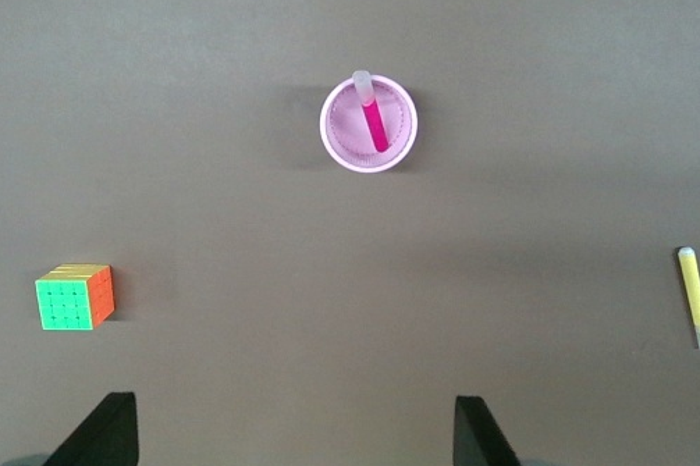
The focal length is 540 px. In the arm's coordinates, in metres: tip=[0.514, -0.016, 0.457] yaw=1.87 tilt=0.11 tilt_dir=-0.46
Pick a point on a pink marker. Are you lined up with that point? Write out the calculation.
Pink marker: at (363, 86)
Where the gripper would land: (350, 212)
Gap right in the picture ≈ 0.018 m
Gap up in the picture ≈ 0.129 m
Picture right, in the arm's axes = (cos(yaw), sin(yaw)) = (cos(1.87), sin(1.87)) = (-0.295, 0.956)
Picture up, in the arm's axes = (-sin(yaw), cos(yaw)) = (-0.956, -0.295)
Move = gap right * picture right + gap up * picture up = 0.018 * (-0.295, 0.956) + 0.129 * (-0.956, -0.295) = (-0.129, -0.021) m
New position = tip + move = (0.514, -0.016) + (-0.129, -0.021) = (0.385, -0.037) m
Distance to move = sqrt((-0.129)^2 + (-0.021)^2) = 0.131 m
Lined up (within 0.02 m)? 0.131 >= 0.02, so no
